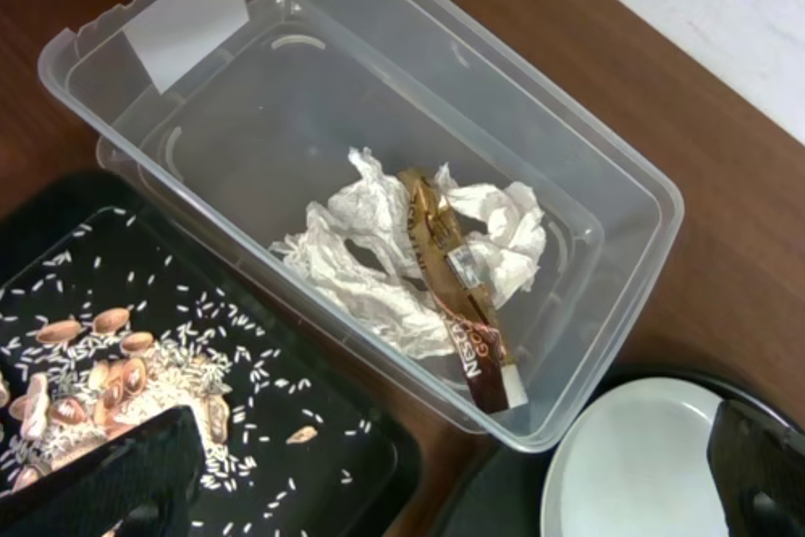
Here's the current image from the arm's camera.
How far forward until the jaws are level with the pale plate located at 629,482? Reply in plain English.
Along the tool axis, the pale plate sits beyond the tool tip by 18.6 centimeters.

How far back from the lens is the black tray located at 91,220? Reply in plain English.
The depth of the black tray located at 91,220 is 32.8 centimeters.

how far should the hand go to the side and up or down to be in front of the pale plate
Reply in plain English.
The in-plane displacement between the gripper axis and the pale plate amounts to 11.9 centimeters right and 23.8 centimeters down.

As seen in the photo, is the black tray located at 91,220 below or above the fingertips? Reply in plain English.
In the photo, the black tray located at 91,220 is above the fingertips.

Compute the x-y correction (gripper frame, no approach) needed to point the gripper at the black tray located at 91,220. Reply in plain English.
To line the gripper up with the black tray located at 91,220 in its own frame, it should move 23.2 centimeters left and 5.7 centimeters down.

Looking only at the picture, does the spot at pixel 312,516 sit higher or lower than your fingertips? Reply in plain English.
In the picture, the spot at pixel 312,516 appears lower than the fingertips.

